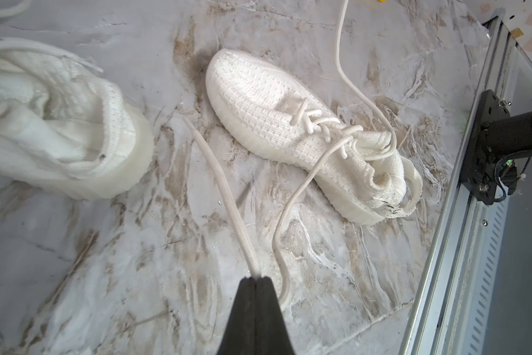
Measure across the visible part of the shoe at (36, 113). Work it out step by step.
Physical span ≈ 7.9 cm
Opposite edges: (19, 180), (55, 47)
Apparent span = √((55 - 19)² + (180 - 47)²) = 138 px
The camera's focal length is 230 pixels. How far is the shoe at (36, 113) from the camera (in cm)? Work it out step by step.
Depth = focal length · physical span / apparent span = 230 · 7.9 / 138 = 13.2 cm
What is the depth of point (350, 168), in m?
0.204
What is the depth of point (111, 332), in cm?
16.9
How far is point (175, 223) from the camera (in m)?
0.198
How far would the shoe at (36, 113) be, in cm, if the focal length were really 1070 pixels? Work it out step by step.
Depth = focal length · physical span / apparent span = 1070 · 7.9 / 138 = 61.3 cm
